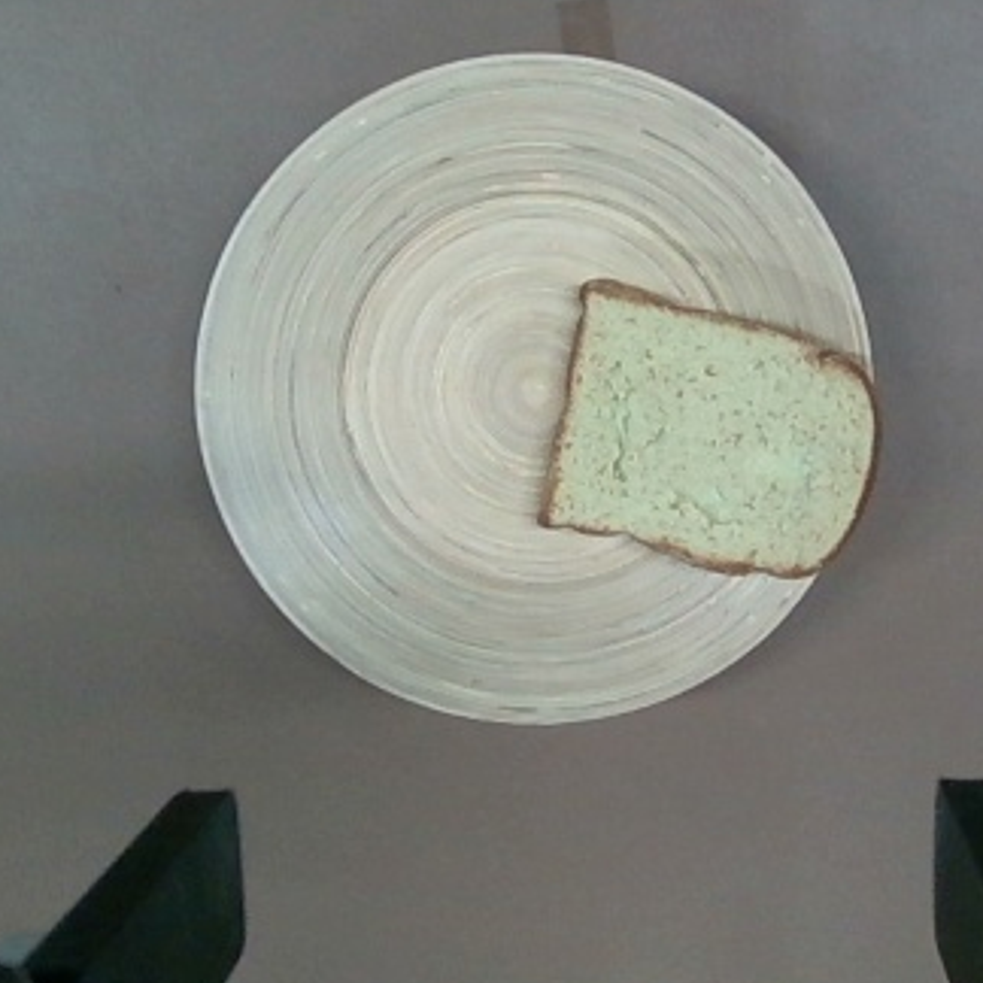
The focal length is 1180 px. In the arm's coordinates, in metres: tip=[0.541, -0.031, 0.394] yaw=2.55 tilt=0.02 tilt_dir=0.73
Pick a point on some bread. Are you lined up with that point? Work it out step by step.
Bread: at (714, 432)
Spot straight below the gripper: (650, 411)
Error right in the image ≈ 0.028 m
Error up in the image ≈ -0.009 m
Image right, in the arm's axes = (cos(yaw), sin(yaw)) = (cos(2.55), sin(2.55)) = (-0.830, 0.558)
Image up, in the arm's axes = (-sin(yaw), cos(yaw)) = (-0.558, -0.830)
Move = error right * image right + error up * image up = 0.028 * (-0.830, 0.558) + (-0.009) * (-0.558, -0.830) = (-0.018, 0.023) m
New position = tip + move = (0.541, -0.031) + (-0.018, 0.023) = (0.523, -0.008) m
Distance to move = sqrt((-0.018)^2 + 0.023^2) = 0.029 m
Lined up (within 0.02 m)? 0.029 >= 0.02, so no
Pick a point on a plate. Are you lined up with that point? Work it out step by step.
Plate: at (392, 301)
Spot straight below the gripper: (650, 411)
Error right in the image ≈ -0.119 m
Error up in the image ≈ 0.050 m
Image right, in the arm's axes = (cos(yaw), sin(yaw)) = (cos(2.55), sin(2.55)) = (-0.830, 0.558)
Image up, in the arm's axes = (-sin(yaw), cos(yaw)) = (-0.558, -0.830)
Move = error right * image right + error up * image up = -0.119 * (-0.830, 0.558) + 0.050 * (-0.558, -0.830) = (0.071, -0.108) m
New position = tip + move = (0.541, -0.031) + (0.071, -0.108) = (0.612, -0.139) m
Distance to move = sqrt(0.071^2 + (-0.108)^2) = 0.129 m
Lined up (within 0.02 m)? 0.129 >= 0.02, so no
